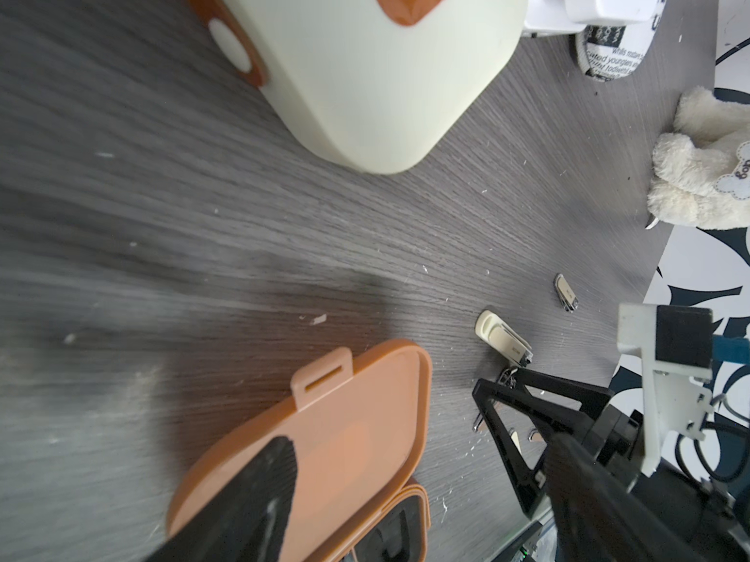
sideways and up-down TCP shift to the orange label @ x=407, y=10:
Left 0 cm and up 11 cm
